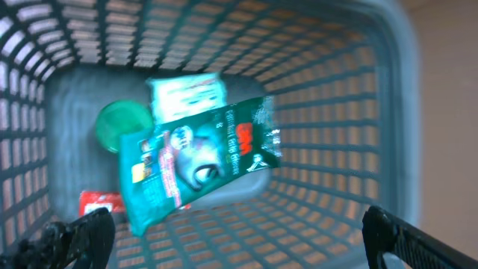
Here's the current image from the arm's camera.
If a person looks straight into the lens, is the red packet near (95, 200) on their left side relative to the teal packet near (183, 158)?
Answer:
no
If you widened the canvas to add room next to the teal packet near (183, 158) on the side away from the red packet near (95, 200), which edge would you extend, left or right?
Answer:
right
